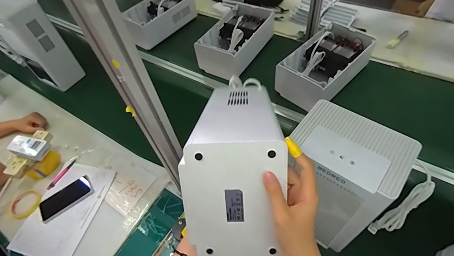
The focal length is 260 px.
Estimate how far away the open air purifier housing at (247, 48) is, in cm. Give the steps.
Opposite edges: (204, 71), (267, 8)
Real size across the line of sight ≈ 39.4 cm
Apparent size = √((267 − 204)² + (71 − 8)²) = 89 px
Depth = focal length × real size ÷ apparent size = 260 × 39.4 ÷ 89 = 115.1 cm
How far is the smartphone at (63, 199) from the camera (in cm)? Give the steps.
Opposite edges: (40, 214), (90, 182)
Real size across the line of sight ≈ 19.0 cm
Apparent size = √((90 − 40)² + (214 − 182)²) = 59 px
Depth = focal length × real size ÷ apparent size = 260 × 19.0 ÷ 59 = 83.7 cm
